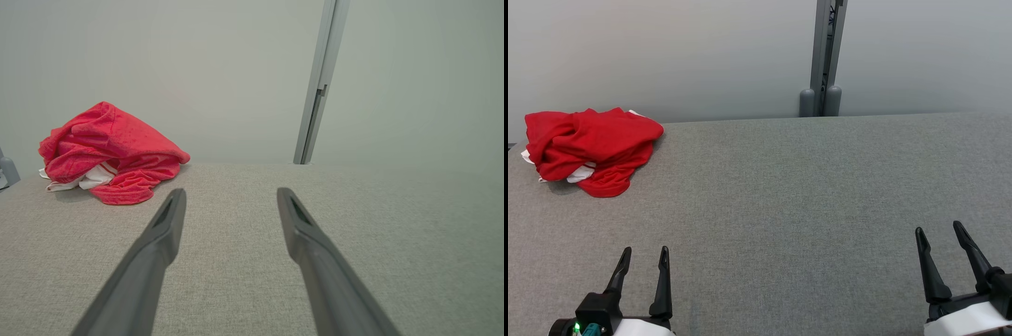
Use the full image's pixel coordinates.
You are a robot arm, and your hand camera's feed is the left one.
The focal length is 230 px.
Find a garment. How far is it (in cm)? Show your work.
Pixel: (111, 153)
Endpoints: (58, 127), (151, 197)
Size in pixels = sqrt((151 - 58)^2 + (197 - 127)^2) = 116 px
True size ≈ 16.3 cm
Depth = focal length * true size / size in pixels = 230 * 16.3 / 116 = 32.3 cm
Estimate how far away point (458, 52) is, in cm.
67.2
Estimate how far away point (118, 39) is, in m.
0.602
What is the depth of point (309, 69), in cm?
67.8
